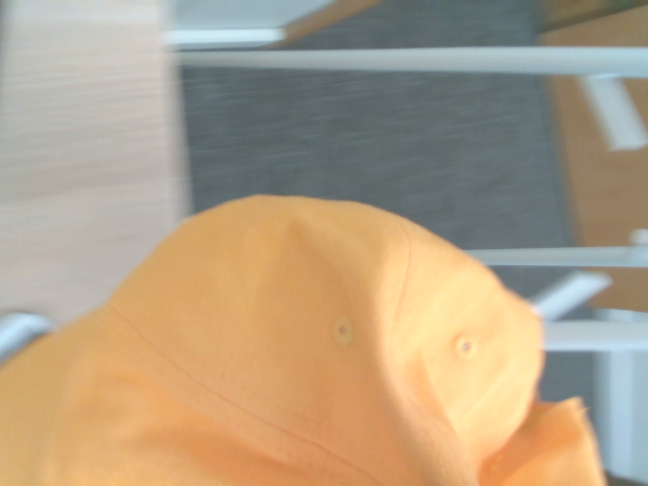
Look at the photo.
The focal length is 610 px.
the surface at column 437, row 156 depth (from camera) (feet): 6
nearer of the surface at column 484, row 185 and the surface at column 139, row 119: surface at column 139, row 119
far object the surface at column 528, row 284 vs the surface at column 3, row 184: surface at column 528, row 284
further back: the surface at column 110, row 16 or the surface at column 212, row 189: surface at column 212, row 189
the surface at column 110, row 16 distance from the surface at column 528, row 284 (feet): 5
